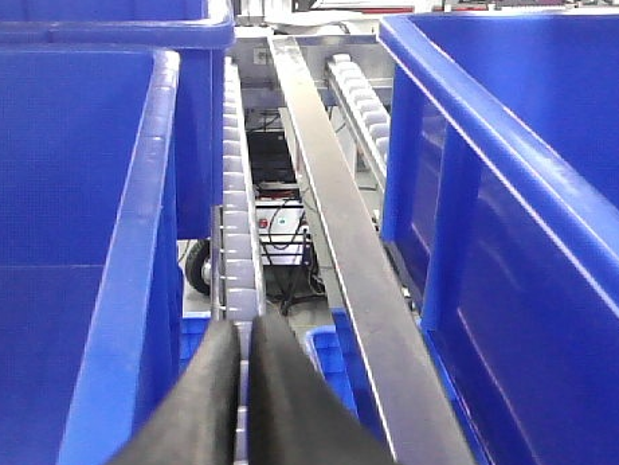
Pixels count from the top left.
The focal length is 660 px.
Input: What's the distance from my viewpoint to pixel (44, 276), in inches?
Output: It's 17.3 inches away.
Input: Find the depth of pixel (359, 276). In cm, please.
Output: About 39.3 centimetres from the camera.
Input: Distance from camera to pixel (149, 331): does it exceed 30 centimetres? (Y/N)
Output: N.
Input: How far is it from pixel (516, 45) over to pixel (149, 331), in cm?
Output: I'd say 35.2 centimetres.
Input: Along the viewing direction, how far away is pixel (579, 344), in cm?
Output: Depth: 25.9 centimetres.
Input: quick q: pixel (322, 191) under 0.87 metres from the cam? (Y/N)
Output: Y.
